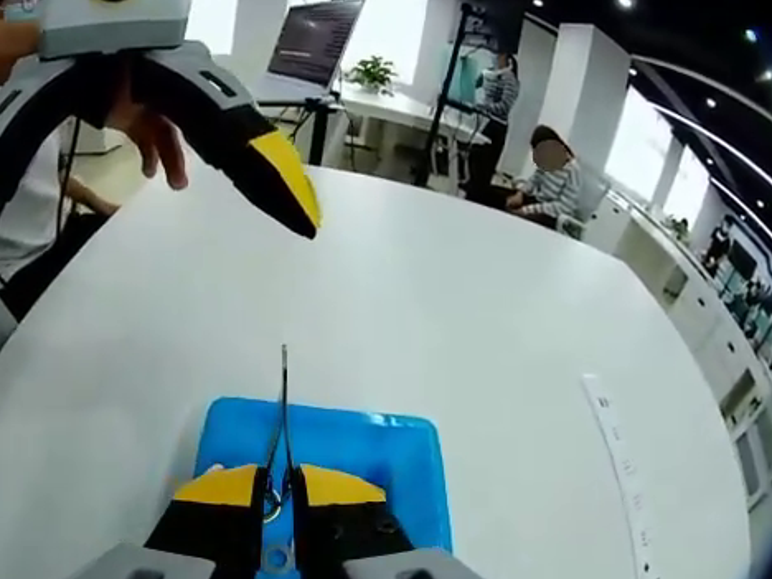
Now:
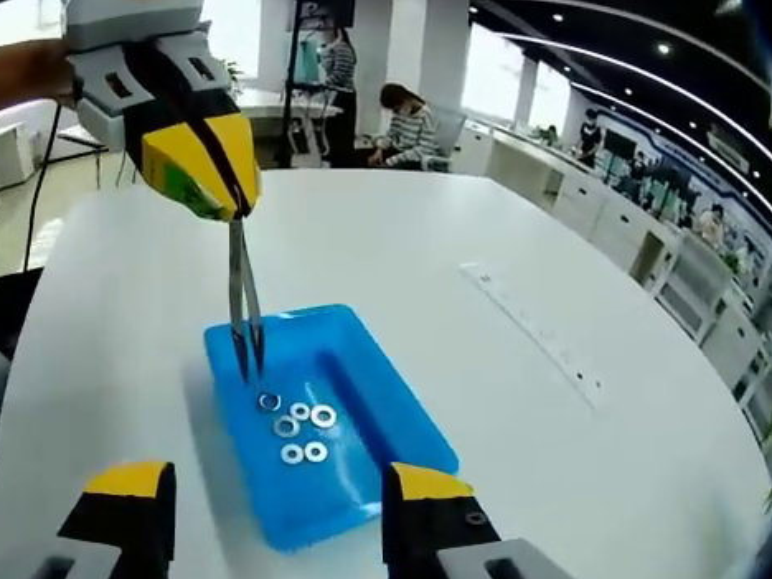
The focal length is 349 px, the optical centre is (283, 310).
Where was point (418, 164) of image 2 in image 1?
[553, 221]
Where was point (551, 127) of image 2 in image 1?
[684, 220]
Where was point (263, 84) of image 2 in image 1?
[415, 92]
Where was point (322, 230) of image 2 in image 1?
[439, 276]
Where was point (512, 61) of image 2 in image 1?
[660, 137]
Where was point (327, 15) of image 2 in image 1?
[491, 35]
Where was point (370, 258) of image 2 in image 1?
[485, 334]
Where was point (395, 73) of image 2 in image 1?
[548, 116]
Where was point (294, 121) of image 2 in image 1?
[440, 138]
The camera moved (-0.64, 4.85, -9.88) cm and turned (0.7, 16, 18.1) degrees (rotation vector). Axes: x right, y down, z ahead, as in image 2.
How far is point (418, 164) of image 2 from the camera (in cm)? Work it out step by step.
Same point in image 1: (553, 221)
Lens distortion: too large to triangulate
Depth ~ 192.2 cm
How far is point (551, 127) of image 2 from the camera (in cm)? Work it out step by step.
Same point in image 1: (684, 220)
Lens distortion: too large to triangulate
Depth ~ 359.6 cm
